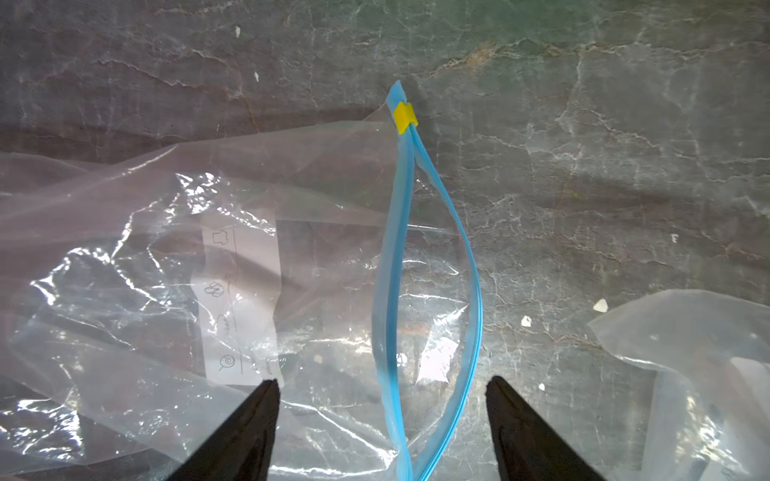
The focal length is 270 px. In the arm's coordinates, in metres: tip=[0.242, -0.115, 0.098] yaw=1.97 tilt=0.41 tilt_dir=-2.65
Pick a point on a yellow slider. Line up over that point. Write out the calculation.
Yellow slider: pixel (405, 118)
Spot straight below the gripper: (387, 309)
Gap right in the image ≈ 0.011 m
Gap up in the image ≈ 0.111 m
Image right, in the arm's axes = (cos(yaw), sin(yaw)) = (cos(1.97), sin(1.97)) = (-0.389, 0.921)
Image up, in the arm's axes = (-sin(yaw), cos(yaw)) = (-0.921, -0.389)
Move = gap right × image right + gap up × image up = 0.011 × (-0.389, 0.921) + 0.111 × (-0.921, -0.389) = (-0.107, -0.033) m
Target = tip + move = (0.242, -0.115) + (-0.107, -0.033) = (0.135, -0.148) m
Distance to move = √((-0.107)² + (-0.033)²) = 0.112 m
Lined up before moving (within 0.02 m)? 0.112 ≥ 0.02, so no
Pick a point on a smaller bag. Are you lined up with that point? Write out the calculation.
Smaller bag: pixel (166, 270)
Spot straight below the gripper: (387, 309)
Gap right in the image ≈ -0.150 m
Gap up in the image ≈ 0.025 m
Image right, in the arm's axes = (cos(yaw), sin(yaw)) = (cos(1.97), sin(1.97)) = (-0.389, 0.921)
Image up, in the arm's axes = (-sin(yaw), cos(yaw)) = (-0.921, -0.389)
Move = gap right × image right + gap up × image up = -0.150 × (-0.389, 0.921) + 0.025 × (-0.921, -0.389) = (0.035, -0.148) m
Target = tip + move = (0.242, -0.115) + (0.035, -0.148) = (0.277, -0.263) m
Distance to move = √(0.035² + (-0.148)²) = 0.152 m
Lined up (within 0.02 m)? 0.152 ≥ 0.02, so no
